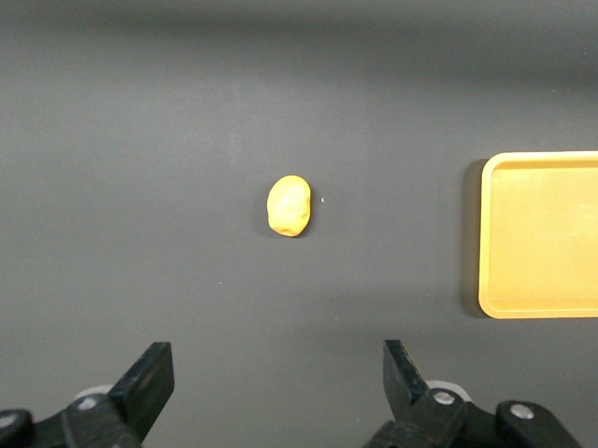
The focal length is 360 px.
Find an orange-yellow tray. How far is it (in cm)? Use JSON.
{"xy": [538, 231], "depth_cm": 59.0}
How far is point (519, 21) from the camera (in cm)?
56.4
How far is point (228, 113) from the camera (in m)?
0.581
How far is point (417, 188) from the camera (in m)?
0.590
